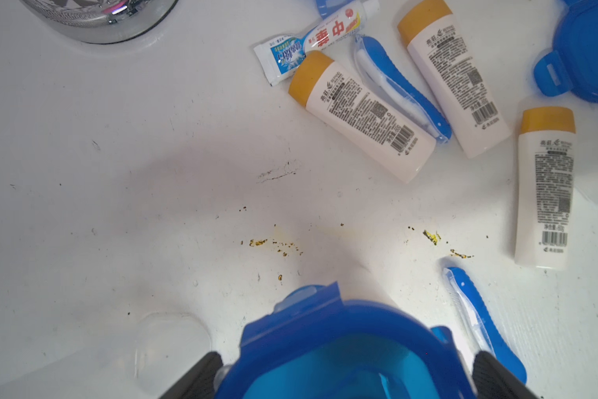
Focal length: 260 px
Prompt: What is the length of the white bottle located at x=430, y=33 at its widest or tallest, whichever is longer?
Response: 0.120m

